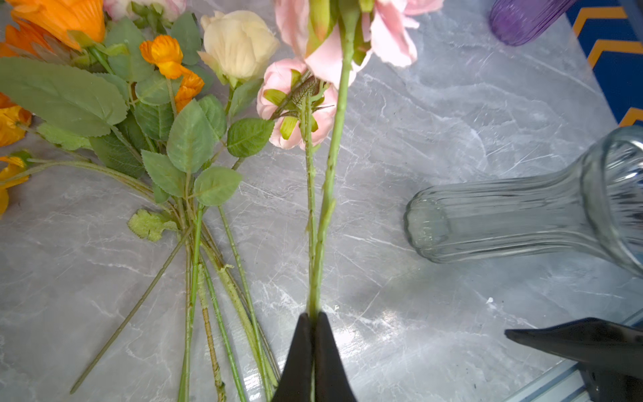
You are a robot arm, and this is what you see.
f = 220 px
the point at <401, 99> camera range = 15.3 in
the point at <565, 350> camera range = 5.5 in
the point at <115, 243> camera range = 10.5 in
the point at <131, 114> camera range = 9.6 in
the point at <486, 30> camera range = 18.2 in
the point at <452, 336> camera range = 13.0 in
